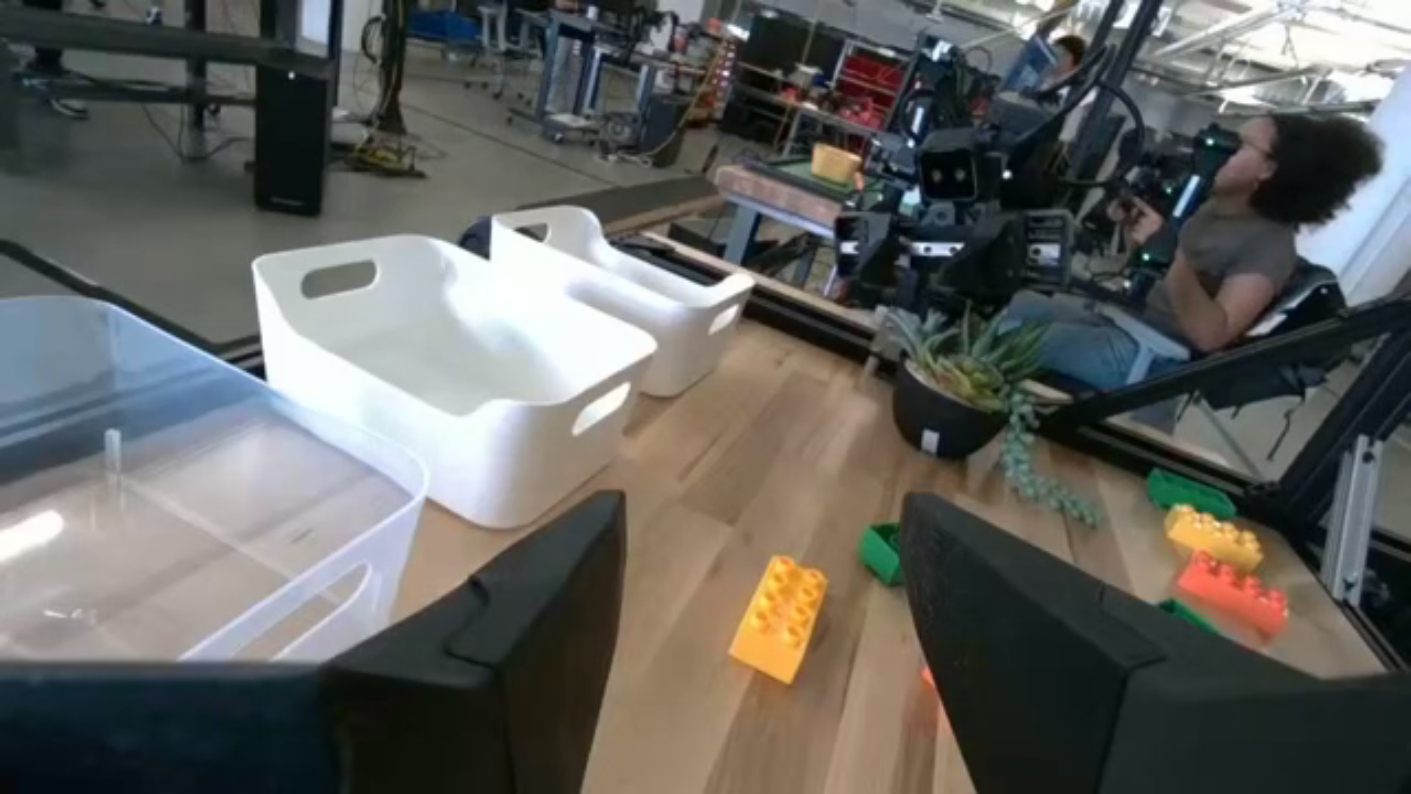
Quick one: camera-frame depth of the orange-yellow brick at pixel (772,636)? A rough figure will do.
32 cm

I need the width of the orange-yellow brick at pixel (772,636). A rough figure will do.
3 cm

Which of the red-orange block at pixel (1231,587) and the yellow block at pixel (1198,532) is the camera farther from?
The yellow block

